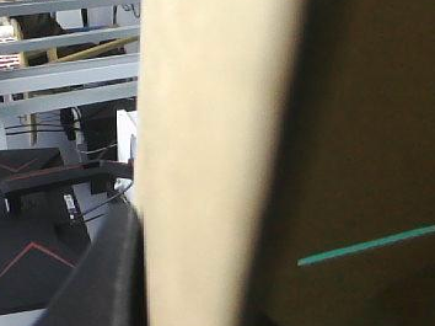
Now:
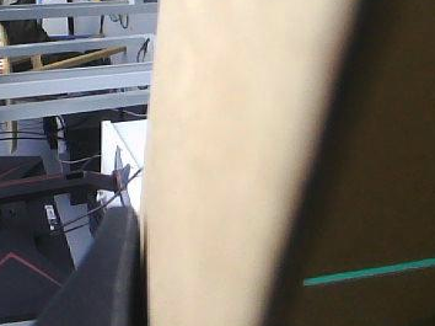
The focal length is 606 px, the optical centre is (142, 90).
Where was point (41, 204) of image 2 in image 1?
[60, 194]
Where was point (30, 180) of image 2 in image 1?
[48, 171]
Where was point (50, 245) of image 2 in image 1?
[71, 234]
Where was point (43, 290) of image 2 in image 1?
[65, 278]
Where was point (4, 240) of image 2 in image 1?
[25, 231]
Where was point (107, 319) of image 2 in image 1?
on the gripper
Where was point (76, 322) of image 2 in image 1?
on the gripper
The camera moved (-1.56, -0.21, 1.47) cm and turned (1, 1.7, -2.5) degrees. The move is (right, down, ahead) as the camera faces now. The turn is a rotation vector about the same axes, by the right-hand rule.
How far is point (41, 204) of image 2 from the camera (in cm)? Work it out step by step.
Same point in image 1: (60, 194)
Lens distortion: small
With the camera's turn undone = (60, 194) rotated by (-1, -1.7, 2.5) degrees = (37, 201)
Shift in x = 37 - 41 = -4 px, too small to triangulate
Estimated depth: about 160.5 cm
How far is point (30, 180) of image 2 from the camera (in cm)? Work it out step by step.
Same point in image 1: (48, 171)
Lens distortion: small
With the camera's turn undone = (48, 171) rotated by (-1, -1.7, 2.5) degrees = (26, 178)
Shift in x = 26 - 30 = -4 px, too small to triangulate
Estimated depth: about 159.1 cm
